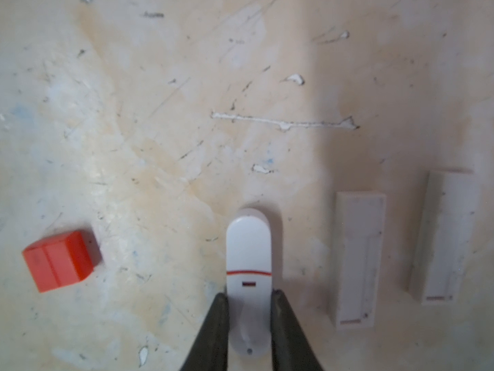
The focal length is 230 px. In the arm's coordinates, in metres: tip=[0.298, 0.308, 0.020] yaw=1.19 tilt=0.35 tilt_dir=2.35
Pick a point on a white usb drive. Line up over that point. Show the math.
White usb drive: pixel (249, 252)
Spot straight below the gripper: (249, 304)
Offset right in the picture ~ -0.001 m
Offset up in the picture ~ 0.024 m
Picture right, in the arm's axes = (cos(yaw), sin(yaw)) = (cos(1.19), sin(1.19)) = (0.372, 0.928)
Picture up, in the arm's axes = (-sin(yaw), cos(yaw)) = (-0.928, 0.372)
Move = offset right * picture right + offset up * picture up = -0.001 * (0.372, 0.928) + 0.024 * (-0.928, 0.372) = (-0.023, 0.008) m
Goal = tip + move = (0.298, 0.308) + (-0.023, 0.008) = (0.275, 0.316) m
Distance to move = sqrt((-0.023)**2 + 0.008**2) = 0.024 m
Already lined up (within 0.02 m)? 0.024 >= 0.02, so no
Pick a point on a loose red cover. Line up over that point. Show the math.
Loose red cover: pixel (61, 260)
Spot straight below the gripper: (249, 304)
Offset right in the picture ~ -0.069 m
Offset up in the picture ~ 0.023 m
Picture right, in the arm's axes = (cos(yaw), sin(yaw)) = (cos(1.19), sin(1.19)) = (0.372, 0.928)
Picture up, in the arm's axes = (-sin(yaw), cos(yaw)) = (-0.928, 0.372)
Move = offset right * picture right + offset up * picture up = -0.069 * (0.372, 0.928) + 0.023 * (-0.928, 0.372) = (-0.047, -0.055) m
Goal = tip + move = (0.298, 0.308) + (-0.047, -0.055) = (0.251, 0.253) m
Distance to move = sqrt((-0.047)**2 + (-0.055)**2) = 0.072 m
Already lined up (within 0.02 m)? 0.072 >= 0.02, so no
